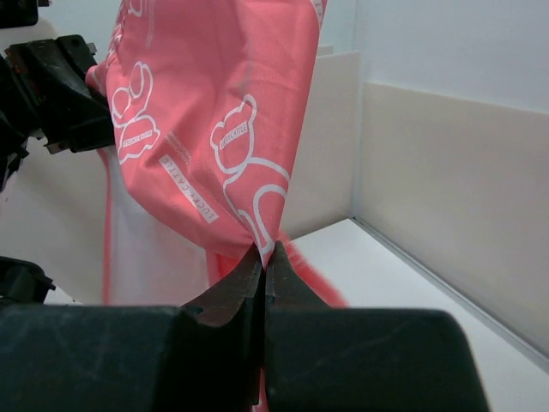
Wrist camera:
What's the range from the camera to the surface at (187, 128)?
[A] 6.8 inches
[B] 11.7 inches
A
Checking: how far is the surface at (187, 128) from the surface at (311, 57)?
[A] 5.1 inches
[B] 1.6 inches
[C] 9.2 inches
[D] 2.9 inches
D
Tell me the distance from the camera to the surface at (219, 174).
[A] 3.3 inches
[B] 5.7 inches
B
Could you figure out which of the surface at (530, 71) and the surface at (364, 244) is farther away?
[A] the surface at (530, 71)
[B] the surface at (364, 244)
B
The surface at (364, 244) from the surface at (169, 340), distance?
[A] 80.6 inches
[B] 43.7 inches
B
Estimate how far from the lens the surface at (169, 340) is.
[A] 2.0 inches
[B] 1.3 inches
B
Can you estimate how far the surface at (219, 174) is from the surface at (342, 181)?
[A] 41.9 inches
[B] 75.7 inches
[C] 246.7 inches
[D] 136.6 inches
A
